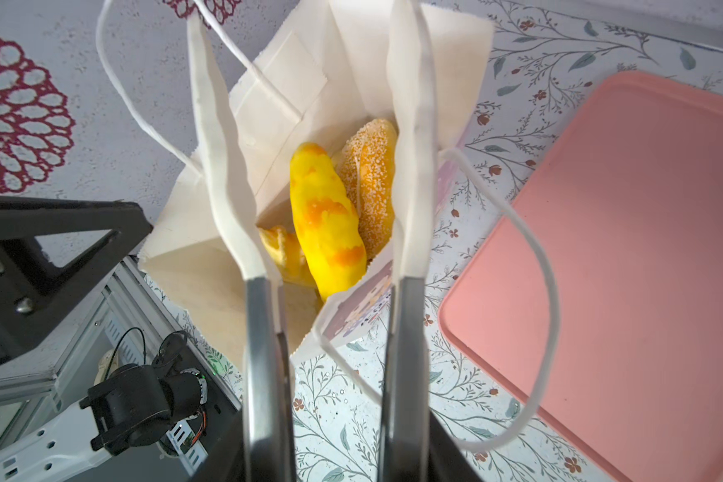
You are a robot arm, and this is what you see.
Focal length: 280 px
Relative to where the hand is now, is the pink tray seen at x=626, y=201 left or right? Return JSON. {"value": "right"}
How far ahead of your fingertips is the pink tray, counting only the way the gripper faces? [cm] Return JSON. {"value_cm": 24}
